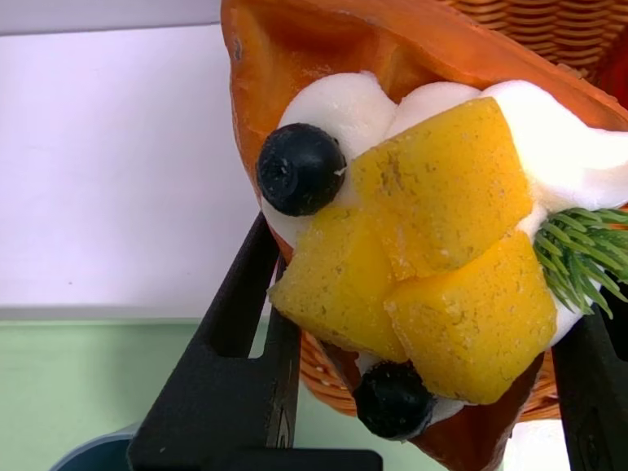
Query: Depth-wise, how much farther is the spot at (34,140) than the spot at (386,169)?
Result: 10.0 inches.
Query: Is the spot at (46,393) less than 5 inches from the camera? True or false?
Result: False.
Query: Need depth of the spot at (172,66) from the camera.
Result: 12.4 inches.
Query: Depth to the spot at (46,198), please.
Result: 12.5 inches.
